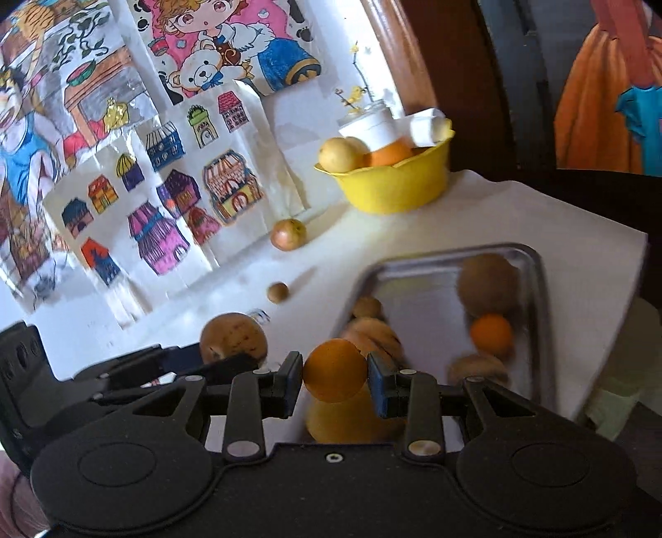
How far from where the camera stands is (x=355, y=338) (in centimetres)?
24.1

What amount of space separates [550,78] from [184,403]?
28.54 inches

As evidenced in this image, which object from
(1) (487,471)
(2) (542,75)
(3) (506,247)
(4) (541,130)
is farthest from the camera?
(4) (541,130)

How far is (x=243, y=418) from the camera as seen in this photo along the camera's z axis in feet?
0.22

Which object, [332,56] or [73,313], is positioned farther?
[332,56]

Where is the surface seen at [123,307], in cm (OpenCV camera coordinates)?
(-33.2, 3.4, 40.3)

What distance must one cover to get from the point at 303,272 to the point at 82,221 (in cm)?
34.3

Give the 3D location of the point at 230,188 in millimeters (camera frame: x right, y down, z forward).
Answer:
(-160, -148, 442)

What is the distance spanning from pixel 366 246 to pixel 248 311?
18.3 centimetres

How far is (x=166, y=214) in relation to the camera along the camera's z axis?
1.315ft

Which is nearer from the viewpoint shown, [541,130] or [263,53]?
[263,53]

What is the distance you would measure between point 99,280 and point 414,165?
1.596ft

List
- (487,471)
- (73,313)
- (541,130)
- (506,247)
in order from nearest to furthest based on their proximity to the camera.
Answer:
(487,471) → (506,247) → (73,313) → (541,130)

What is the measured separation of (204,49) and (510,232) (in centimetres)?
49.7

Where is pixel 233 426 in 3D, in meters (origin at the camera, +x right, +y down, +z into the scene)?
(-0.023, 0.032, 0.062)

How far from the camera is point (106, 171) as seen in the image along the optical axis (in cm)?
32.3

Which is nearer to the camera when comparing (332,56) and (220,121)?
(220,121)

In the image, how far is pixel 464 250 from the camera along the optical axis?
310 millimetres

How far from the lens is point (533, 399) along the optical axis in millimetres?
174

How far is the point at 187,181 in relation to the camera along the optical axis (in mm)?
403

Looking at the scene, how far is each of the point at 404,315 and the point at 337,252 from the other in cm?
16.7

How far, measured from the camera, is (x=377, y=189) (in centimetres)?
39.6

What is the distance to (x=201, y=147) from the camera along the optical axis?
395 millimetres
